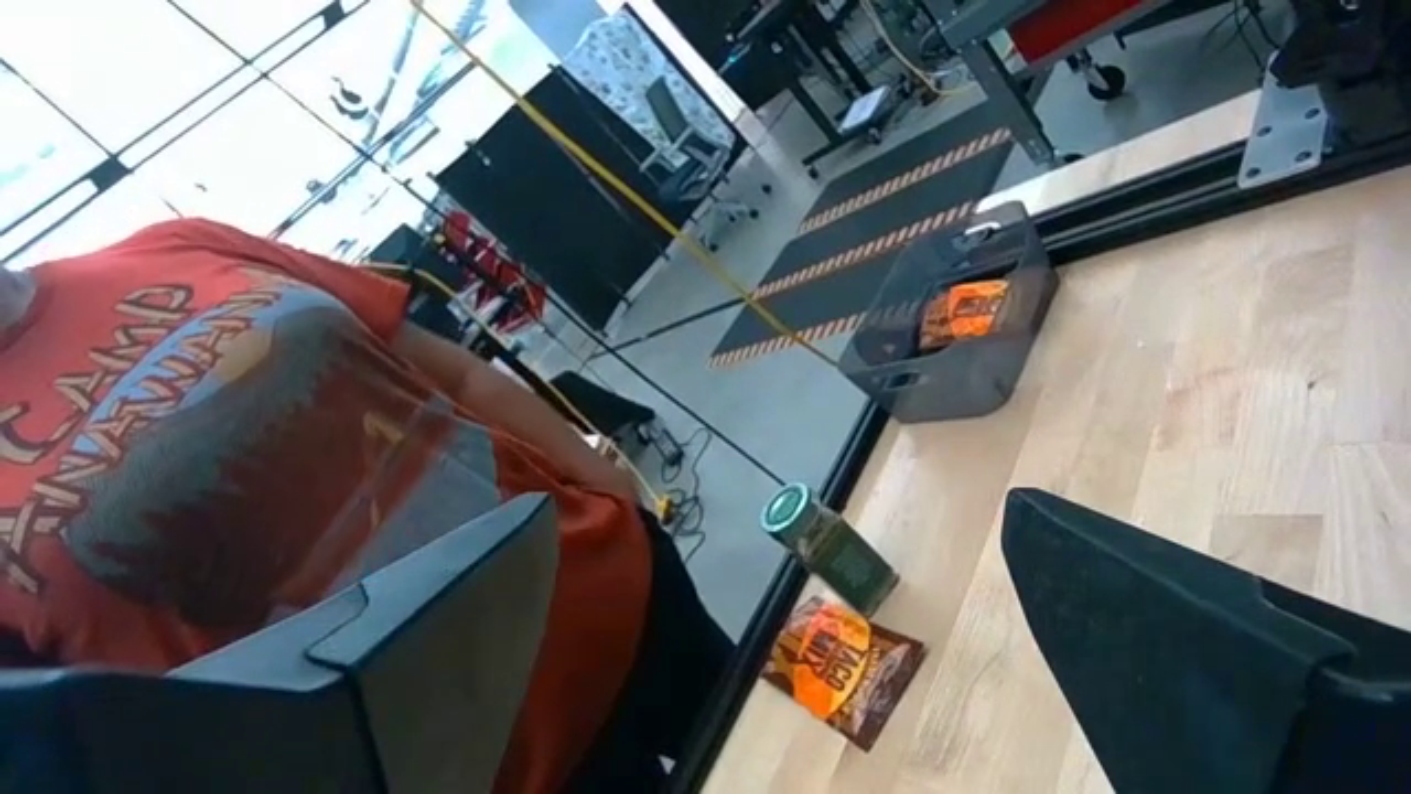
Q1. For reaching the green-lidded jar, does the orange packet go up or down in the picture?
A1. Up

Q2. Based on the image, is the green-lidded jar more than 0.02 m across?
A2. Yes

